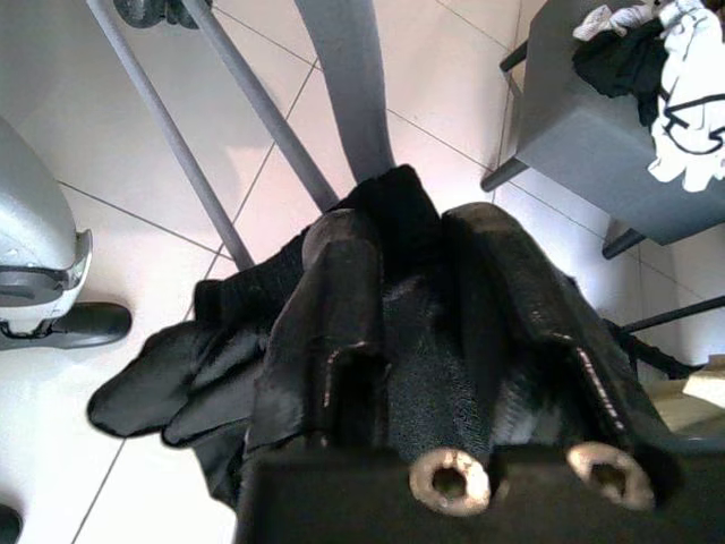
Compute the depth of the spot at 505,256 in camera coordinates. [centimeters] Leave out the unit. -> 7.1
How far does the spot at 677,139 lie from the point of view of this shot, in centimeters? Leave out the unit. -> 86.0
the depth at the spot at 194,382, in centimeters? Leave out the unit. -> 13.4
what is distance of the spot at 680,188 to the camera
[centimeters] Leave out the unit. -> 91.8
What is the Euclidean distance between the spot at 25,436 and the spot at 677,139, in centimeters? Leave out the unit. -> 120.0
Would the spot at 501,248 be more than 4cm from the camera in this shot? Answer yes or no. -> Yes
